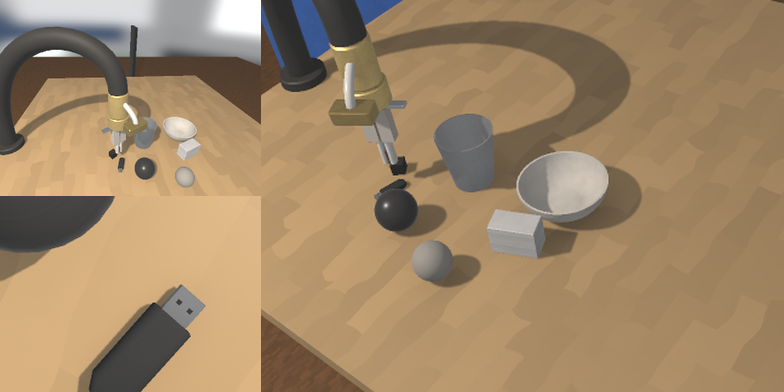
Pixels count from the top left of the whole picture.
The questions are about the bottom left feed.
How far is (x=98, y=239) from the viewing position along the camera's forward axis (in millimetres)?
177

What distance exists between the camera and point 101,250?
0.18 meters

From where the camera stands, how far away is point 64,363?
0.18 m

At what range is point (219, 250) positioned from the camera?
18.0 centimetres

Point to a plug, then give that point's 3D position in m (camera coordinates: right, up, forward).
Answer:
(145, 349), at (0.005, -0.021, 0.173)

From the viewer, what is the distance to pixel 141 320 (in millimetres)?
174

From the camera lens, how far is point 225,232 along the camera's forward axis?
0.587 ft

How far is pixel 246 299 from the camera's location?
183mm

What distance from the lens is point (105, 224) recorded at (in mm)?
177
